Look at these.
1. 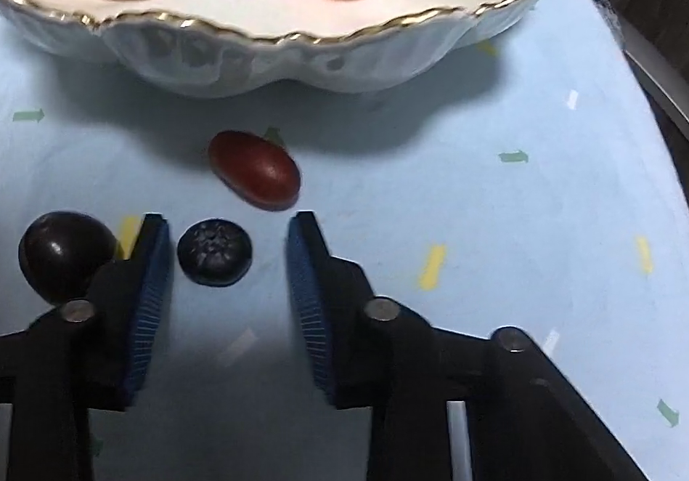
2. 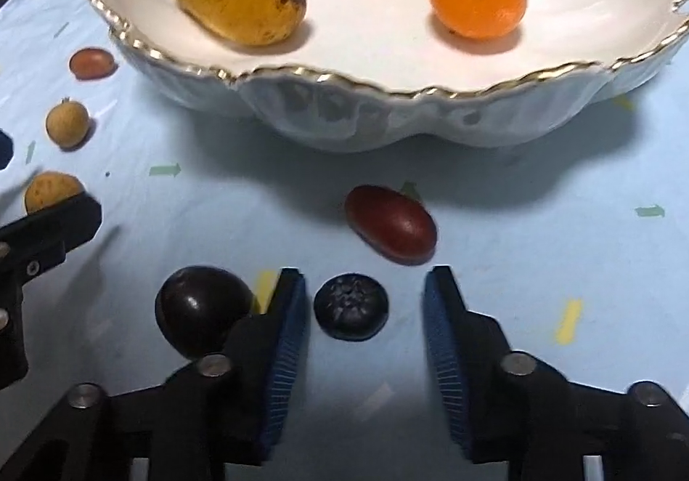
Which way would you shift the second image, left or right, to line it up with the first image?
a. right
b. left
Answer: b
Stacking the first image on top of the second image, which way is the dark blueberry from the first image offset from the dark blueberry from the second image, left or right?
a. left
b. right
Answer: a
